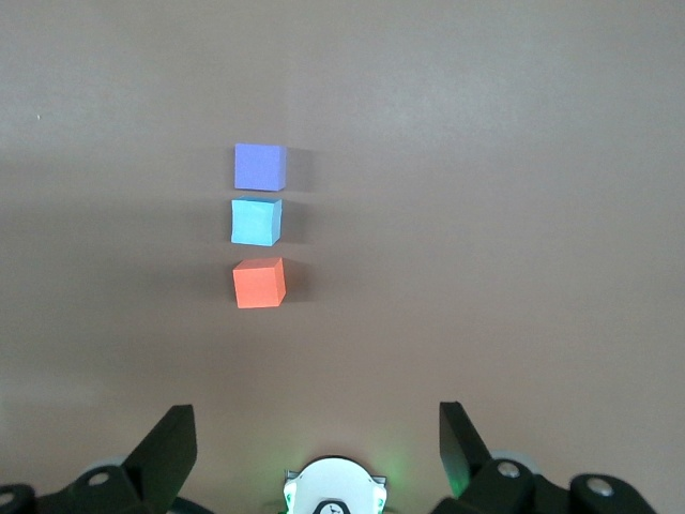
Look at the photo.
Can I get the width of the blue block at x=260, y=163, in centimeters?
6.8 centimeters or so.
Measure the straight-line distance from the orange block at x=258, y=277 to the blue block at x=260, y=163. Use centimeters.
Straight line: 16.3 centimeters.
